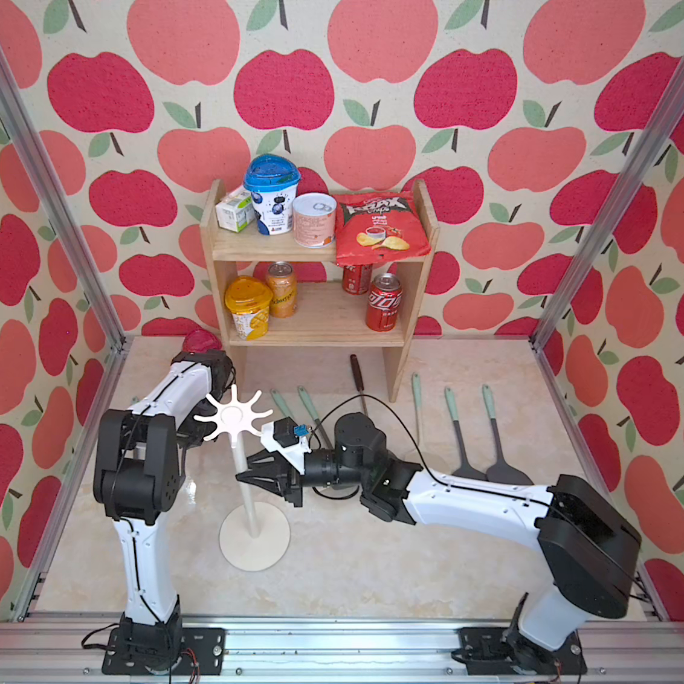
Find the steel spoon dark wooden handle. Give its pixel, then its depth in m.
(354, 362), 1.167 m
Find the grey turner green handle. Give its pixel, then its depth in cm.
(465, 471), 97.2 cm
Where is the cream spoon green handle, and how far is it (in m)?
(416, 388), 1.113 m
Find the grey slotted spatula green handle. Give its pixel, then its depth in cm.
(502, 472), 96.8 cm
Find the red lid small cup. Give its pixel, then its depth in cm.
(197, 341), 108.8 cm
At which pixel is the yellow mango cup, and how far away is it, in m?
(248, 298), 0.866 m
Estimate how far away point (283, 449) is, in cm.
61.5
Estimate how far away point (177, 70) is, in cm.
79.4
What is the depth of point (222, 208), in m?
0.79
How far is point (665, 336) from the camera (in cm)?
83.7
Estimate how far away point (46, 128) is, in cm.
85.2
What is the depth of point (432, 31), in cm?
76.1
